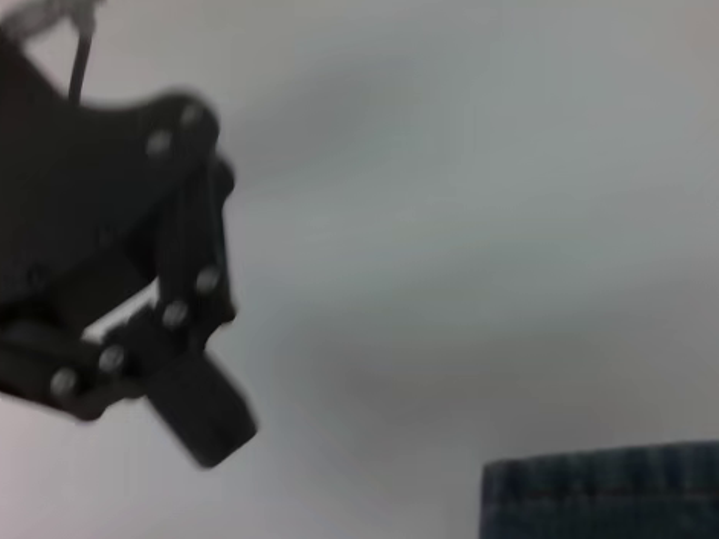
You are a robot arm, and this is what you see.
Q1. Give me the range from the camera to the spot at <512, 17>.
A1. 16.5 inches

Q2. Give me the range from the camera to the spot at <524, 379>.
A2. 13.4 inches

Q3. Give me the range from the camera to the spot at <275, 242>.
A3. 15.8 inches

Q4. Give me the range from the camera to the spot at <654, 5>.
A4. 15.7 inches

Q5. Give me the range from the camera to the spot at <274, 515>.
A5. 13.7 inches

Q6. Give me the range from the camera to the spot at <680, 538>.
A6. 11.6 inches

